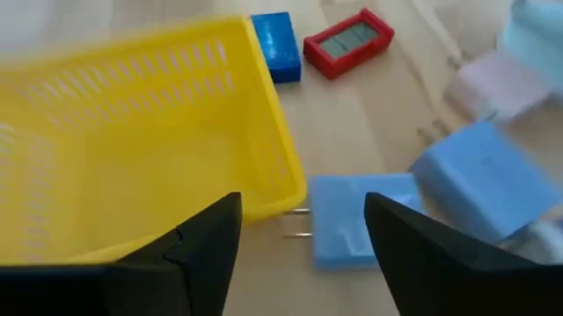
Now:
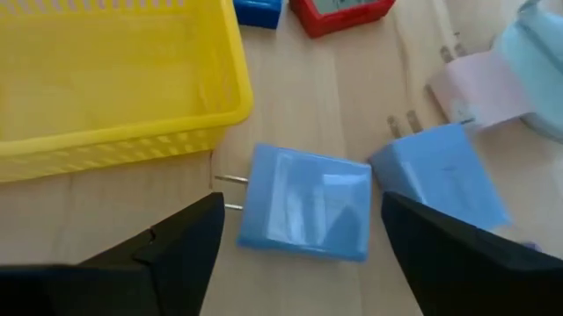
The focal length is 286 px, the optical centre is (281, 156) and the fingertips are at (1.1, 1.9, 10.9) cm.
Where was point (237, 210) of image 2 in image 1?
[307, 236]
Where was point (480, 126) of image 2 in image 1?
[508, 116]
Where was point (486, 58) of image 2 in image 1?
[492, 58]
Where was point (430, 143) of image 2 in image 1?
[462, 143]
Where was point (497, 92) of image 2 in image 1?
[512, 83]
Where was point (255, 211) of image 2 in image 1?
[325, 234]
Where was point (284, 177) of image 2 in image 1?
[340, 201]
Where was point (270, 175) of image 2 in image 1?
[329, 202]
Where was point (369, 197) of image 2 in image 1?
[421, 201]
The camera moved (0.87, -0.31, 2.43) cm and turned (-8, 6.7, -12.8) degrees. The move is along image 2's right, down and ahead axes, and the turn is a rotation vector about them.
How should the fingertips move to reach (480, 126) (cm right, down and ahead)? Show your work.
Match in image 1: (508, 116)
Lens distortion: small, but the parallax is too slight for a reliable depth
Depth by eye ~ 15.9 cm
Right of the camera = (x - centre x) * depth / focal length = (480 - 281) * 15.9 / 286 = 11.1 cm
Down from the camera = (y - centre y) * depth / focal length = (126 - 156) * 15.9 / 286 = -1.7 cm
From the fingertips = (right, down, depth) - fingertips = (11.1, -1.7, 15.9) - (1.1, 1.9, 10.9) = (10.0, -3.6, 5.0) cm
Is that point where the fingertips would close? no
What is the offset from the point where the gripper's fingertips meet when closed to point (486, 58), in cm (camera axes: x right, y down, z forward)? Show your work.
Match in image 1: (492, 58)
Lens distortion: small, but the parallax is too slight for a reliable depth
Depth by eye ~ 16.9 cm
Right of the camera ~ 12.3 cm
Down from the camera ~ -5.9 cm
From the fingertips = (right, down, depth) - fingertips = (12.3, -5.9, 16.9) - (1.1, 1.9, 10.9) = (11.2, -7.8, 6.0) cm
Is that point where the fingertips would close? no
